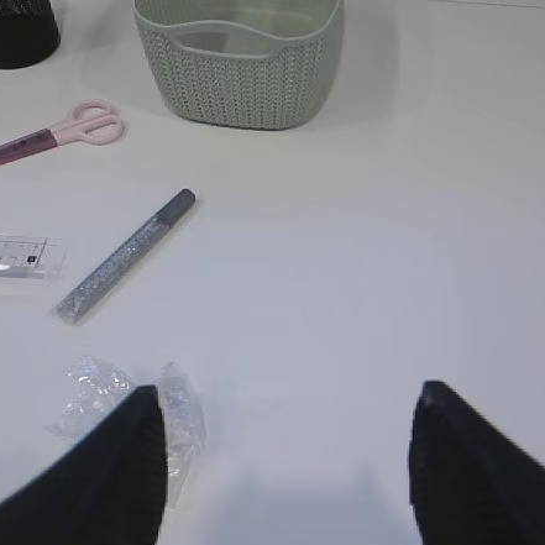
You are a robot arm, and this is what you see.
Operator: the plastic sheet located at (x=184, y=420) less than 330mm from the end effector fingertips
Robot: Yes
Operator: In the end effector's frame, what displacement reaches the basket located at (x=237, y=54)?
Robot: Left by 27mm, then up by 36mm, then forward by 361mm
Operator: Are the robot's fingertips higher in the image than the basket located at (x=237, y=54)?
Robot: No
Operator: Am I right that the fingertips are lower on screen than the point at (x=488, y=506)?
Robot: No
